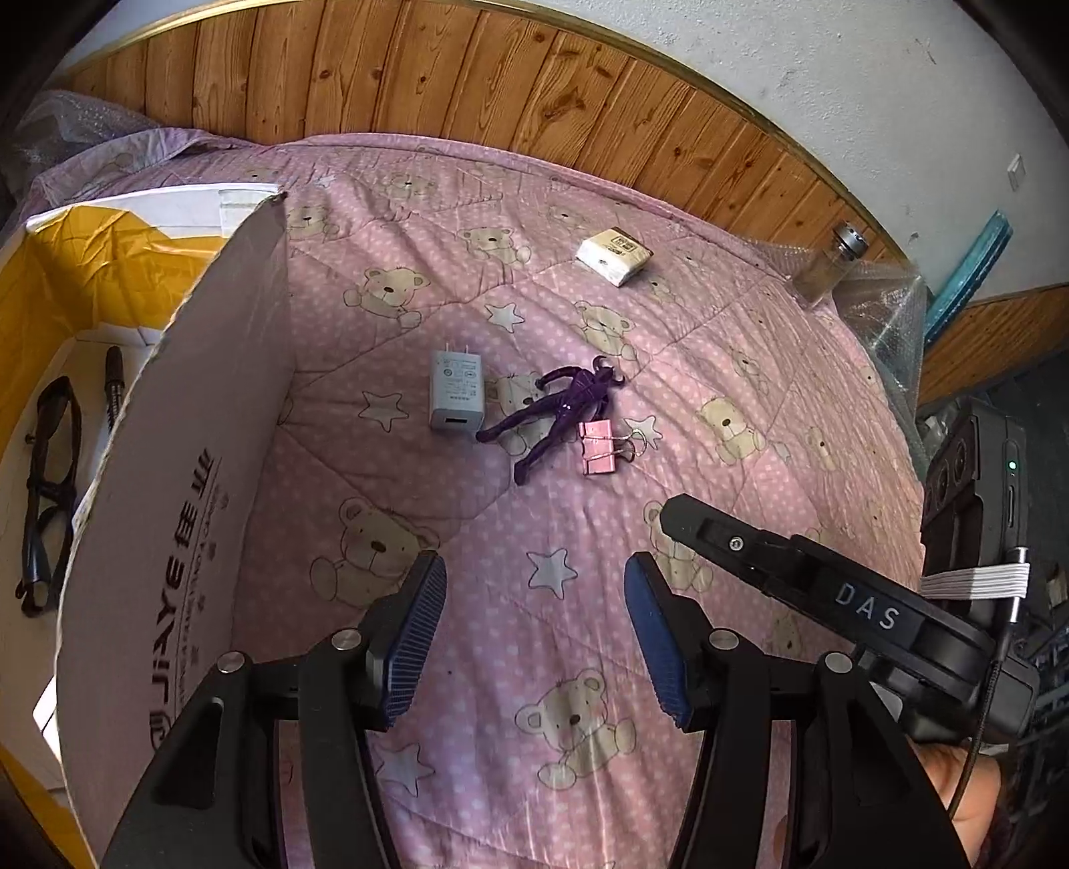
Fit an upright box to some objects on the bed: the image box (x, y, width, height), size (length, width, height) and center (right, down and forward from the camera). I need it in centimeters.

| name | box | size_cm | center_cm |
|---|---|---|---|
| white power adapter | [429, 350, 55, 84] | [4.5, 2.9, 1.8] | [-4.6, -2.4, 23.5] |
| pink binder clip | [579, 419, 68, 56] | [4.9, 3.1, 1.6] | [5.3, 0.9, 25.6] |

